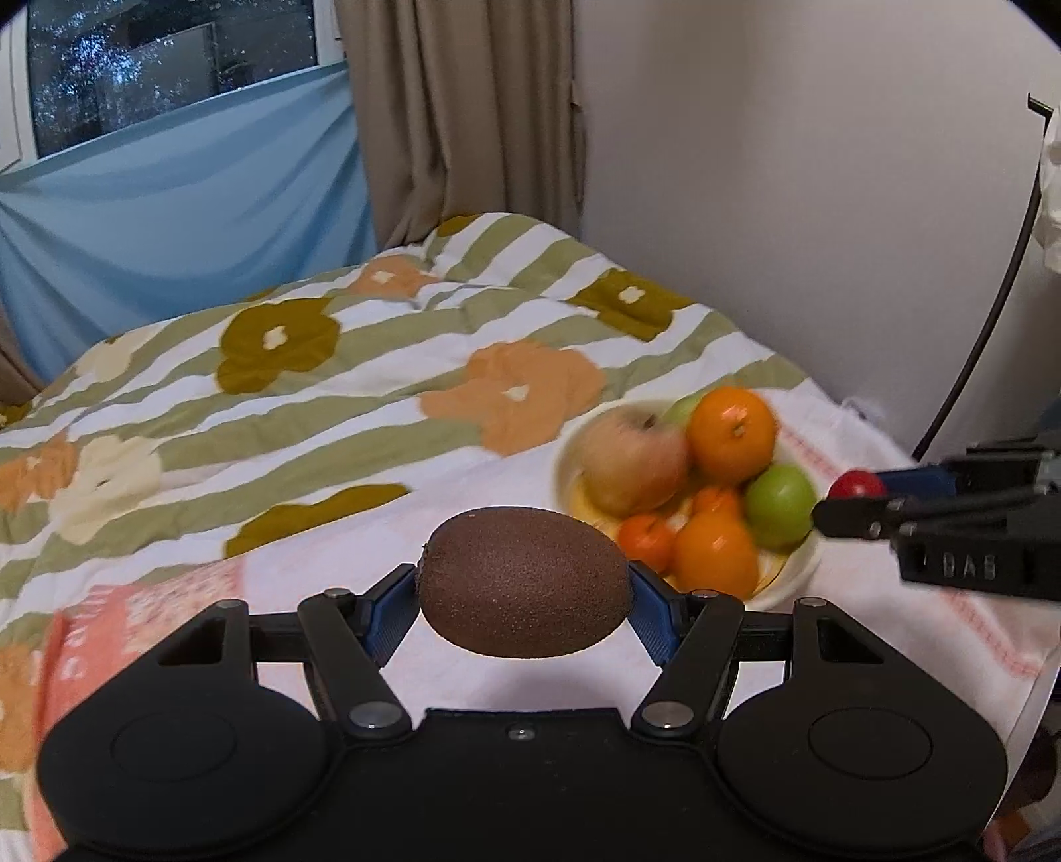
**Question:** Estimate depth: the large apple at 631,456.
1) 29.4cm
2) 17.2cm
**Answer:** 1

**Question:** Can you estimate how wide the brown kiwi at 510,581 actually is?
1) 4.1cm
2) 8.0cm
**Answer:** 1

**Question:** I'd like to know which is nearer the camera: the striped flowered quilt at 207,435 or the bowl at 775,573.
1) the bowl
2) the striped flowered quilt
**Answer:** 1

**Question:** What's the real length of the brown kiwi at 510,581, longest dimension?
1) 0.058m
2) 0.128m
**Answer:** 1

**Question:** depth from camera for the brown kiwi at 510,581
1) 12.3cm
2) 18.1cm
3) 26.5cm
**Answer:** 1

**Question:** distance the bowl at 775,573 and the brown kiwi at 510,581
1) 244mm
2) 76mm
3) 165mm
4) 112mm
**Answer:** 1

